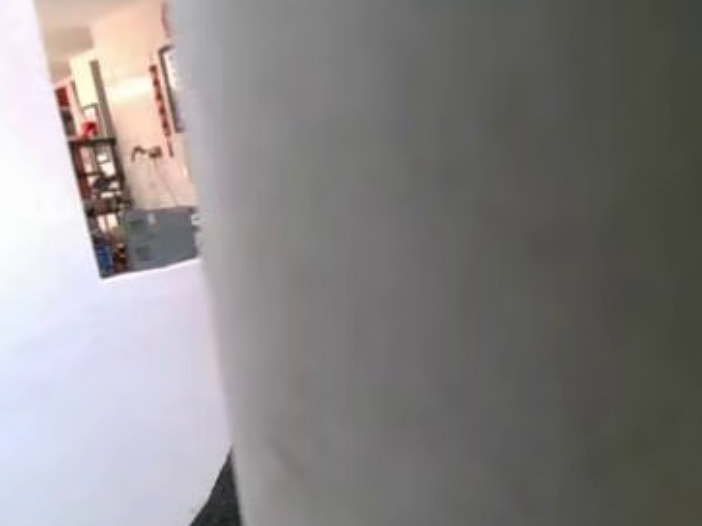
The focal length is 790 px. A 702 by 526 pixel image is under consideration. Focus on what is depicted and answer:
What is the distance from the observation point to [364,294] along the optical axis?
50mm

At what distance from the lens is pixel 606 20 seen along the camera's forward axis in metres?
0.04

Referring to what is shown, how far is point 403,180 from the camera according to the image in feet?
0.16

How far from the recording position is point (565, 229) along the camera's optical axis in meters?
0.04

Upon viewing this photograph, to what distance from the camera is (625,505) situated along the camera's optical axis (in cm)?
4.9

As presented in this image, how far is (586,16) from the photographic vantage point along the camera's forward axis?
4.3 cm

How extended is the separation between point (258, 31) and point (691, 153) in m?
0.03

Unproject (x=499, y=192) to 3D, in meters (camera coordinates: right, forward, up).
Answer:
(0.009, 0.046, 0.004)

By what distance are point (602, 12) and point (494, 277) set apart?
0.02 metres

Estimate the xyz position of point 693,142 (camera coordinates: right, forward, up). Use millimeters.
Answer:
(19, 43, 7)

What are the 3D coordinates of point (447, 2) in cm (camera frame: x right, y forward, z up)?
(0.6, 4.5, 1.5)

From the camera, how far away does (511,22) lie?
0.04 meters

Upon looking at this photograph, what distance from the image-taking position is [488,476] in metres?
0.05

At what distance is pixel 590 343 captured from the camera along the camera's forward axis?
47mm

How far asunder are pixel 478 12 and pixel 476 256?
0.01m
